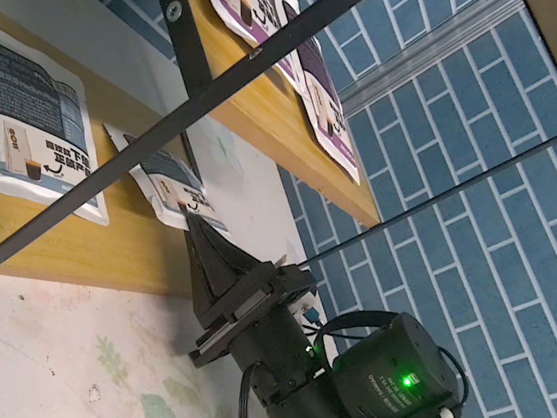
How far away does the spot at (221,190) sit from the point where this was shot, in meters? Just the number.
0.600
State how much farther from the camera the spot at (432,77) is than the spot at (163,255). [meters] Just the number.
0.440
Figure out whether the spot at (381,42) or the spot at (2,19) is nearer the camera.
spot at (2,19)
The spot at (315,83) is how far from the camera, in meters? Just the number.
0.382
